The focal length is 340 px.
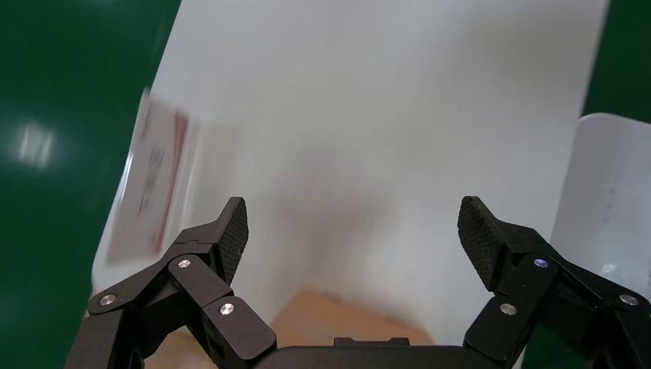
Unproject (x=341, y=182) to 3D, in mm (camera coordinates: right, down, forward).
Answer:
(19, -8, 435)

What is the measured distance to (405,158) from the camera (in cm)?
44.0

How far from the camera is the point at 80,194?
43.0cm

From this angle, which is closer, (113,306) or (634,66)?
(113,306)

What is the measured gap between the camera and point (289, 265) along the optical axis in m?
0.426

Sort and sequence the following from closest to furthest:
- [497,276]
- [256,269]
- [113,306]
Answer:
1. [113,306]
2. [497,276]
3. [256,269]

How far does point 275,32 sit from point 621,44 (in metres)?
0.495

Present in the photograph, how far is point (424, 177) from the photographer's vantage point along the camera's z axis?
0.441 metres

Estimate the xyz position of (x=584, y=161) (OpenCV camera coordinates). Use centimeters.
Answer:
(37.5, -3.9, 48.0)

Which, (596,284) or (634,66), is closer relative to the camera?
(596,284)

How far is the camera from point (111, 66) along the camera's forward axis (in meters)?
0.440

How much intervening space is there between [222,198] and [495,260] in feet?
1.170

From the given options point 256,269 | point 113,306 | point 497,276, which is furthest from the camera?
point 256,269

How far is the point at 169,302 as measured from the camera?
3.88 inches

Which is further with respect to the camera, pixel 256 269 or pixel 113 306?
pixel 256 269

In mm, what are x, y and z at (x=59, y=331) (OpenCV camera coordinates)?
(-340, 182, 422)

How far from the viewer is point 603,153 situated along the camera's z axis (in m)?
0.478

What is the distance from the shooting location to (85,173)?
0.432 metres

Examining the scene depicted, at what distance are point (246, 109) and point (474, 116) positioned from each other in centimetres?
30.3

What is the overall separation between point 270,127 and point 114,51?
0.775 feet

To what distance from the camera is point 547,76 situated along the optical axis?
0.456m

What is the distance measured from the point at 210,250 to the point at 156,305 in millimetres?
25

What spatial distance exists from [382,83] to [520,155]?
21.0 cm
